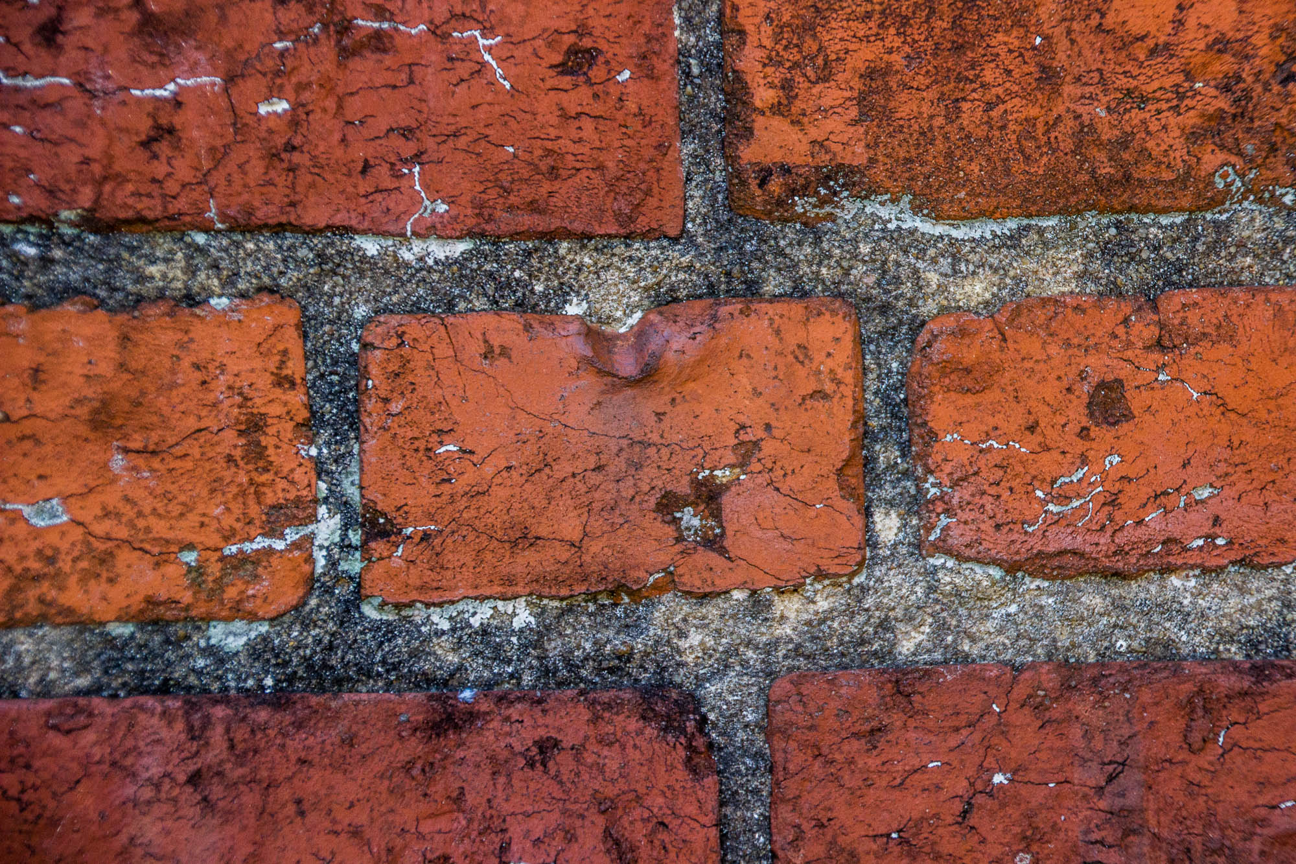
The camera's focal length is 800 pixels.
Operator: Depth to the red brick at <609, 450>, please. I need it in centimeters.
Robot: ~16.6 centimeters
